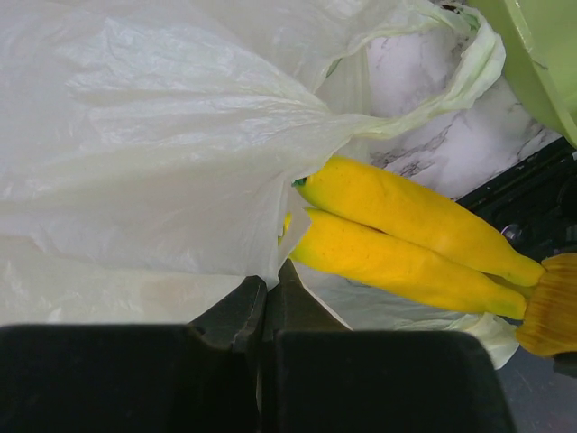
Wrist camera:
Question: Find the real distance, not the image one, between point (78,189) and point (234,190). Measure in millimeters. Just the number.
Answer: 129

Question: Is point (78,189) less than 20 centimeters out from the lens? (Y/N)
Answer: N

